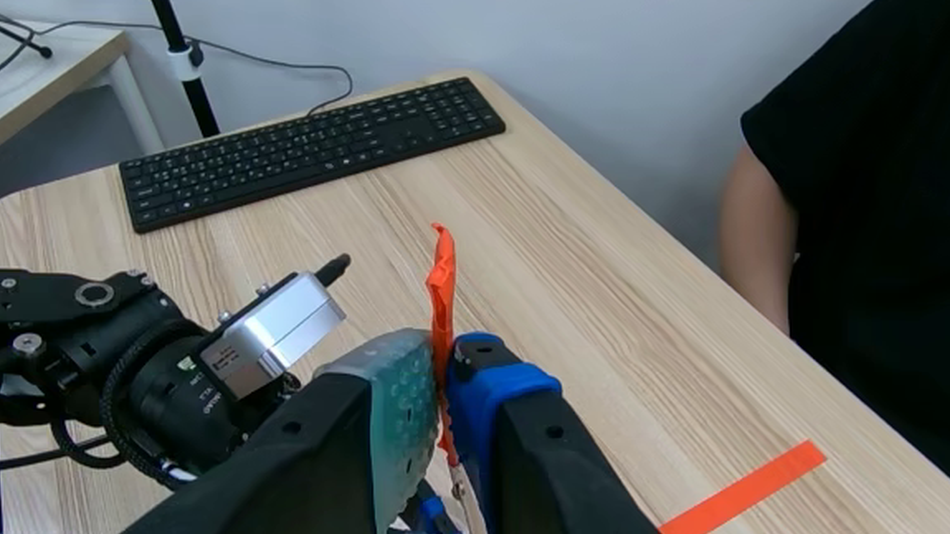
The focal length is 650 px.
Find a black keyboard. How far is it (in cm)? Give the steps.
Location: (222, 172)
Opposite edges: (127, 199), (486, 102)
Size in the image = √((486 − 127)² + (199 − 102)²) = 372 px
Physical size ≈ 41.4 cm
Depth = focal length × physical size ÷ size in the image = 650 × 41.4 ÷ 372 = 72.3 cm
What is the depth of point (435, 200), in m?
0.69
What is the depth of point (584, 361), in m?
0.55
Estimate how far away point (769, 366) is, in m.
0.54
